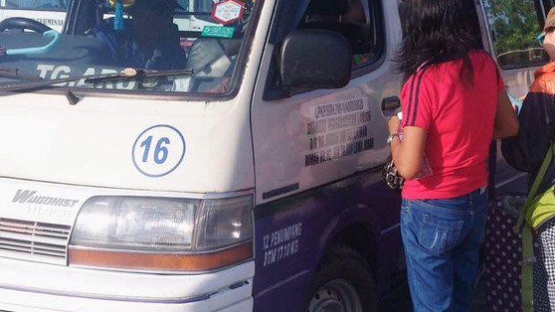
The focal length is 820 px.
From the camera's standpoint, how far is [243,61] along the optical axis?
10.1 feet

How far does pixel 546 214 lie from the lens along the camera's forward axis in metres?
3.39

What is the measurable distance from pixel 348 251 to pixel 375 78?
32.3 inches

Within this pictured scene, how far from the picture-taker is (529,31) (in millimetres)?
6014

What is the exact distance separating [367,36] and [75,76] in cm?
143

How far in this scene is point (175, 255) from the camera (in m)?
2.76

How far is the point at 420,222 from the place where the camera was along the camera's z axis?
3.12m

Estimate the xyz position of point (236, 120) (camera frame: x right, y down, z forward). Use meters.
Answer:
(-0.15, -0.13, 2.92)

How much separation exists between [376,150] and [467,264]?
79 centimetres

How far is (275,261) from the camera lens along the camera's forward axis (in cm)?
303

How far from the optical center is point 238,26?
3.26m

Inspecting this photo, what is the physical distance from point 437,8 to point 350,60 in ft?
1.25

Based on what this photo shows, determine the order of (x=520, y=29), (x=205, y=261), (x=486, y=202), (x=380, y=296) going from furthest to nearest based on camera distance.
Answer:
(x=520, y=29) → (x=380, y=296) → (x=486, y=202) → (x=205, y=261)

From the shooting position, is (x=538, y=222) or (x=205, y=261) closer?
(x=205, y=261)

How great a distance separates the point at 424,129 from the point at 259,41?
714 mm

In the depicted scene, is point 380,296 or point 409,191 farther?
point 380,296

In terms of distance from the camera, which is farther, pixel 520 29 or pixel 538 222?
pixel 520 29

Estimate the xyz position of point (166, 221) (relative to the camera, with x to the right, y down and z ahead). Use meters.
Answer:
(-0.37, 0.22, 2.79)

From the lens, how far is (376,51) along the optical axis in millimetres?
3939

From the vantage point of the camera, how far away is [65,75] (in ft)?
10.9

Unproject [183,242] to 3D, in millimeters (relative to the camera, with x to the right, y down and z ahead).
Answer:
(-316, 292, 2774)

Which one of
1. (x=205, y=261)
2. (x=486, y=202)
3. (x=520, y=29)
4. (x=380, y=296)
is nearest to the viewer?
(x=205, y=261)

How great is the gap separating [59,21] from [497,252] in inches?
97.1
